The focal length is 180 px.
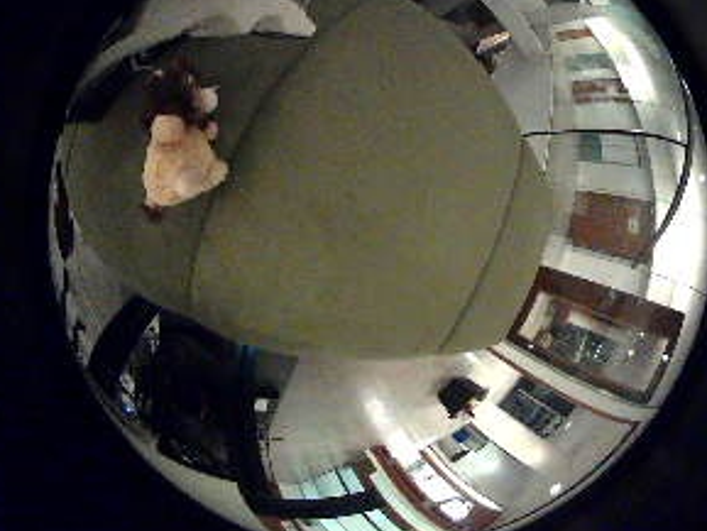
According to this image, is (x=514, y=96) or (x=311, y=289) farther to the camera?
(x=514, y=96)

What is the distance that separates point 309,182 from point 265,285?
154mm

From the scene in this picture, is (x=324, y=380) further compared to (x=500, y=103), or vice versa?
(x=324, y=380)

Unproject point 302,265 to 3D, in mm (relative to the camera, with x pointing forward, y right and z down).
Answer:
(257, -72, 1)

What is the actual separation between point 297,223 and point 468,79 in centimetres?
46.0

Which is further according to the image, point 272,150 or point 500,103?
point 500,103

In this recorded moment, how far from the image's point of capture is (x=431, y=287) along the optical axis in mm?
358

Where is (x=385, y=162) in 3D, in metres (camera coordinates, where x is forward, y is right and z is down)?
(0.234, 0.044, -0.148)

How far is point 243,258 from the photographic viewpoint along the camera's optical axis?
9.00 inches

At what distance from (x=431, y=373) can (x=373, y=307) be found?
1624 millimetres

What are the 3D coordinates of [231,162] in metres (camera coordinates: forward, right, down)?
(0.178, -0.156, -0.115)

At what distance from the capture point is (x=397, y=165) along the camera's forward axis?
0.791 feet

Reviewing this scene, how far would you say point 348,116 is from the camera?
19.3 centimetres

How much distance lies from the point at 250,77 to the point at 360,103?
159 mm

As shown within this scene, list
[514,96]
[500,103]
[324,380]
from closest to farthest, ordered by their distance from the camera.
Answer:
1. [500,103]
2. [324,380]
3. [514,96]

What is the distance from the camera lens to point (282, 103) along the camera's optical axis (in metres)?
0.17

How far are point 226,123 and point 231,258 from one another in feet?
0.56

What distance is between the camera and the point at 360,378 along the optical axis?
1.16 metres

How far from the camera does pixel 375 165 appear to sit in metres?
0.23

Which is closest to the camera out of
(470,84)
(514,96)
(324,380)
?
(470,84)

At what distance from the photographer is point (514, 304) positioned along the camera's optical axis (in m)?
0.60

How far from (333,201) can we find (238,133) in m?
0.15

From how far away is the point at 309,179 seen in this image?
215 millimetres
